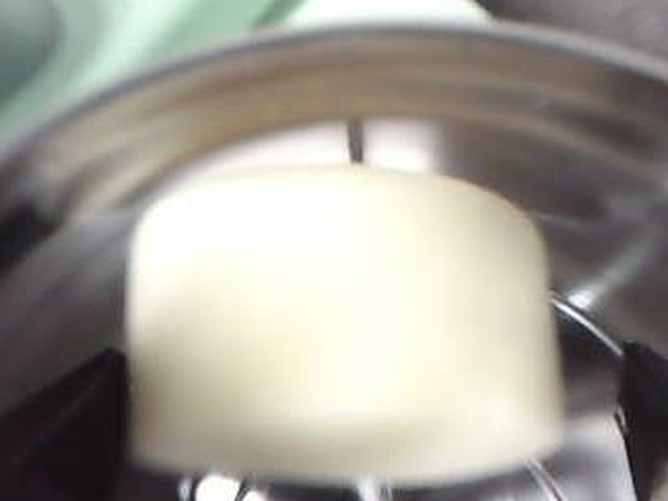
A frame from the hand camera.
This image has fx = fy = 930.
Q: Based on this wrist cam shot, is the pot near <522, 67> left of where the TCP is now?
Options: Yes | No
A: No
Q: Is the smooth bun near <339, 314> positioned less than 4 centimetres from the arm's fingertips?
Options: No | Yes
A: Yes
